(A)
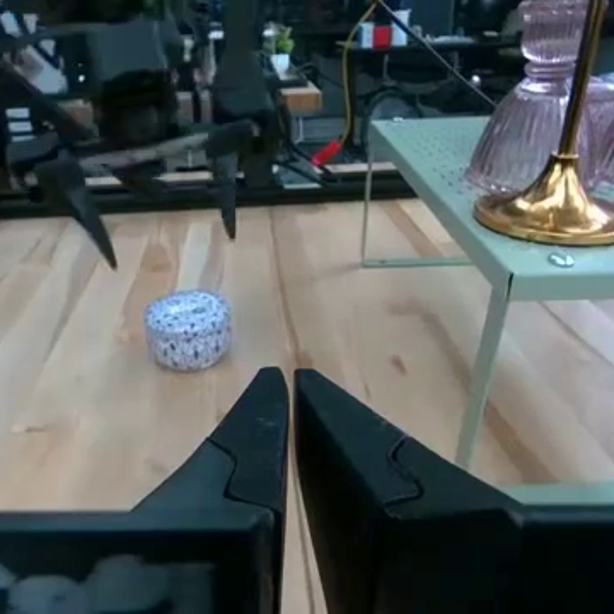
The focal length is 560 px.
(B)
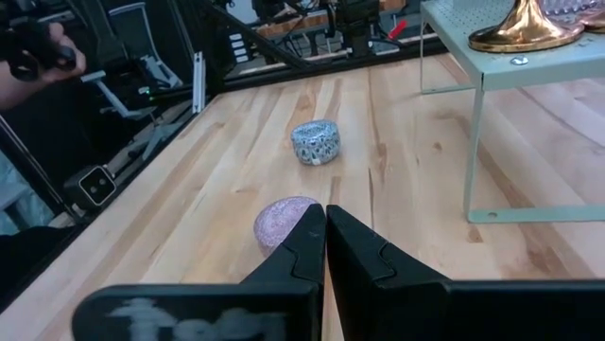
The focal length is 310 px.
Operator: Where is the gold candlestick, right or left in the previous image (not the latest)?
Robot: right
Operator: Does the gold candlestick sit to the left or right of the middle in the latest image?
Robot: right
